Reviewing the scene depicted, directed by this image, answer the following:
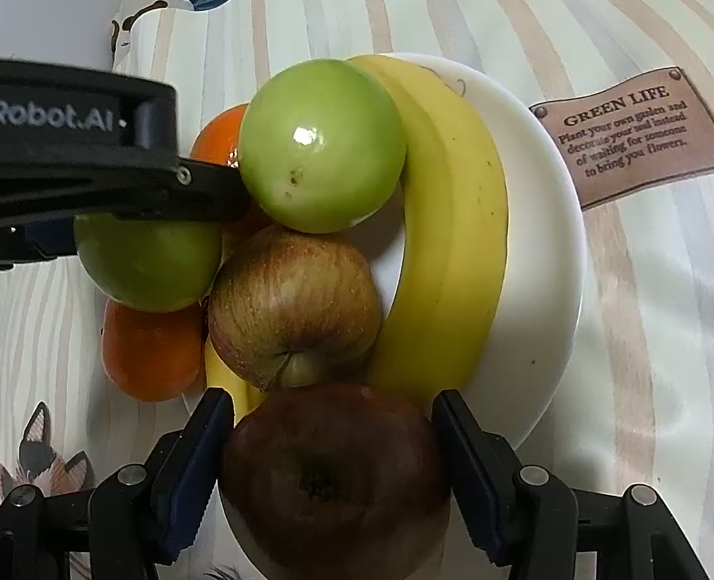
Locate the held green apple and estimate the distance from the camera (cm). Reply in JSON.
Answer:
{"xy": [147, 261], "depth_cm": 10.8}

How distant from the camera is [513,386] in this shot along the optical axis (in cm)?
11.5

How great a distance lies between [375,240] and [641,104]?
11.7 centimetres

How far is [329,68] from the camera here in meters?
0.11

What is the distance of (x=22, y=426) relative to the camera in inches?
8.41

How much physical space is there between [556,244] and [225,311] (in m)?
0.11

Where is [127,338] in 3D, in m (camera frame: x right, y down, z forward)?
(-0.095, 0.020, 0.146)

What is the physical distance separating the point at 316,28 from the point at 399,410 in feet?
0.74

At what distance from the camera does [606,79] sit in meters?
0.12

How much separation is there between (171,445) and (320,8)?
254 mm

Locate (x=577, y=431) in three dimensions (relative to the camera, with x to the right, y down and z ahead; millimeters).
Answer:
(68, 43, 104)

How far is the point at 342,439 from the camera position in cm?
8.7

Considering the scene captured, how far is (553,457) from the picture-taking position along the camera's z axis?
0.347ft

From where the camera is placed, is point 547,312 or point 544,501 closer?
point 544,501

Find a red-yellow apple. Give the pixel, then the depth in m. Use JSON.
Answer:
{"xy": [296, 307], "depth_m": 0.117}

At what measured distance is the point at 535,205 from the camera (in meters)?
0.12

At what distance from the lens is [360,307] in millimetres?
126

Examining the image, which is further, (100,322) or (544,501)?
(100,322)

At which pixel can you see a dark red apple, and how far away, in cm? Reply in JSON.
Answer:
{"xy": [334, 491], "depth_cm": 8.2}

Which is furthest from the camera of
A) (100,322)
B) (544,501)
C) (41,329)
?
(41,329)
